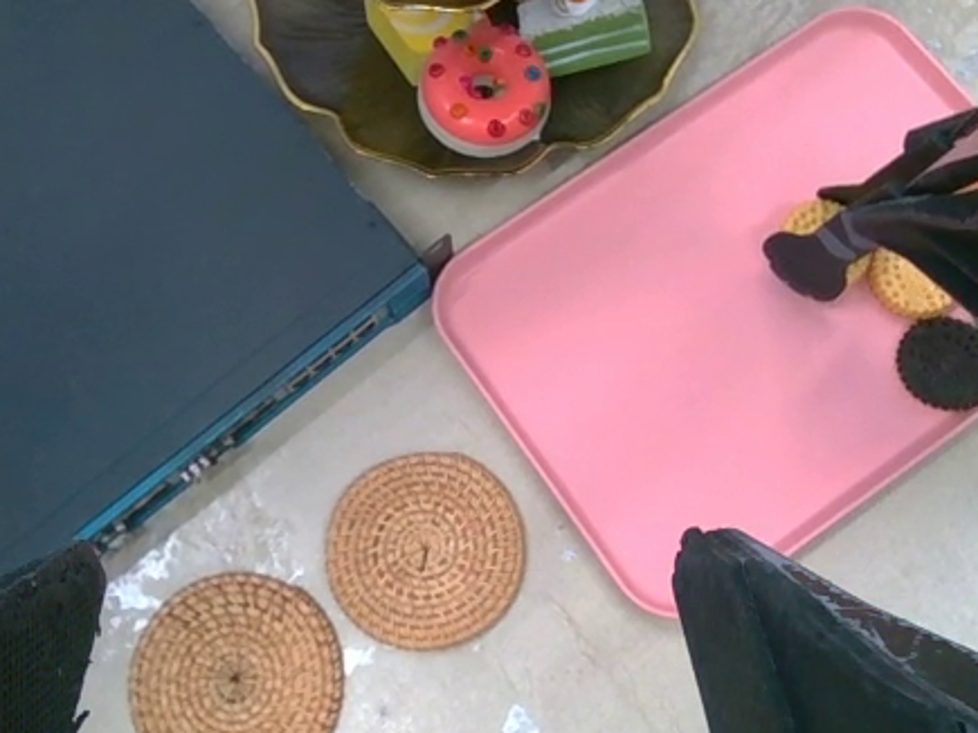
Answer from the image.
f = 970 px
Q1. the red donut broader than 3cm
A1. Yes

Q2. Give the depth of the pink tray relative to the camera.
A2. Maybe 49.3cm.

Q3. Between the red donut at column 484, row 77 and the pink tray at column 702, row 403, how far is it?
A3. It comes to 19.9cm.

